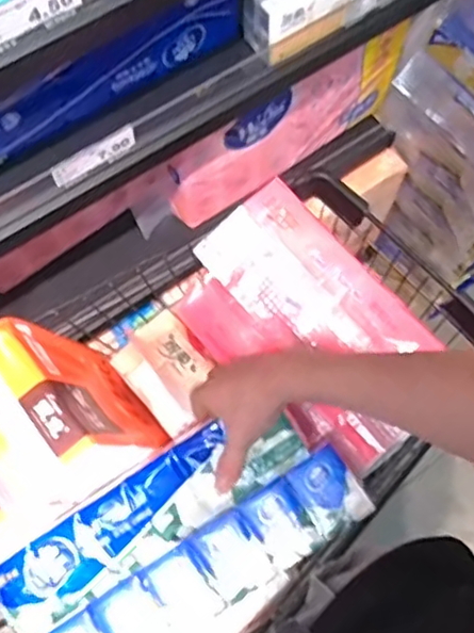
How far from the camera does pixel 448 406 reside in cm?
45.3

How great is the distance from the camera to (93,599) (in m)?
0.627

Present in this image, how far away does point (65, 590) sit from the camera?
63.1 centimetres

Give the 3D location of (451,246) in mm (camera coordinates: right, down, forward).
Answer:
(389, -127, 1235)

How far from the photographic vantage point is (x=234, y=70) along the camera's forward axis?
29.24 inches

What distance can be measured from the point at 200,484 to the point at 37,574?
17.3 centimetres

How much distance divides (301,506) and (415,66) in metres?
0.634

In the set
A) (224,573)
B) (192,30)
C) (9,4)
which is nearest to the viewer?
(9,4)

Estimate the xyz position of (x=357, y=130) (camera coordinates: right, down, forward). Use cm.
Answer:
(20.1, -31.1, 113.1)

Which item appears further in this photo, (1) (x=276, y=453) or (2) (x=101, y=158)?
(2) (x=101, y=158)

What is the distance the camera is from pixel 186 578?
0.627 meters

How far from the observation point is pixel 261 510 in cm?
63.4

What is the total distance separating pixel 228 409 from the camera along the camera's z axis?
0.597 metres

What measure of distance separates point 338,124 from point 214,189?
25.0cm

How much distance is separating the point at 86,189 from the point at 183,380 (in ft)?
0.741

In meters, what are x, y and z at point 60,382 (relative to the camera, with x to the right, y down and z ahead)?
(-0.166, 0.061, 0.640)

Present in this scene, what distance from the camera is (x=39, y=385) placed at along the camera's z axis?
612mm

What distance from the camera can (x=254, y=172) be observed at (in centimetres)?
98.7

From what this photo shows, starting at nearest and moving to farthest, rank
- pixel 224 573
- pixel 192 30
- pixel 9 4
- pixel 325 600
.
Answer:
pixel 9 4
pixel 325 600
pixel 224 573
pixel 192 30

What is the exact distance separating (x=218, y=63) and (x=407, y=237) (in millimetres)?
708

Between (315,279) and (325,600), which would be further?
(315,279)

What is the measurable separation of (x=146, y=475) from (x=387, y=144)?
0.744 meters

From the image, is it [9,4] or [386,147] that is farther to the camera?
[386,147]
